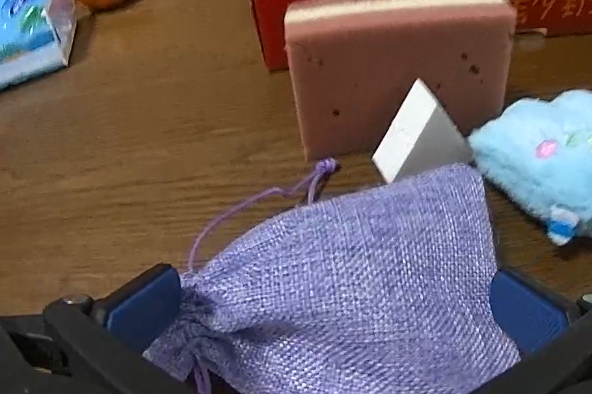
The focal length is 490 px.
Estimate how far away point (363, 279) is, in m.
0.13
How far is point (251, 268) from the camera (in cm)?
14.3
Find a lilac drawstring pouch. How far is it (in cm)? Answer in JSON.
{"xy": [353, 276], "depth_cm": 13.2}
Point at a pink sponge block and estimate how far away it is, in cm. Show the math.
Pixel: (399, 68)
Edge pixels: (291, 82), (512, 52)
Size in the image = sqrt((512 - 291)^2 + (82 - 52)^2) = 223 px
Actual size: about 9.8 cm
Distance = focal length * actual size / size in the image = 490 * 9.8 / 223 = 21.5 cm
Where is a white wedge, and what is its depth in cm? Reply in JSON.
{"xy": [418, 136], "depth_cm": 19.6}
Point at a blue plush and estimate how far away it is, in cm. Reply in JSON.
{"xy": [574, 159], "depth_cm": 16.5}
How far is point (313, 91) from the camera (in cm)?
20.5
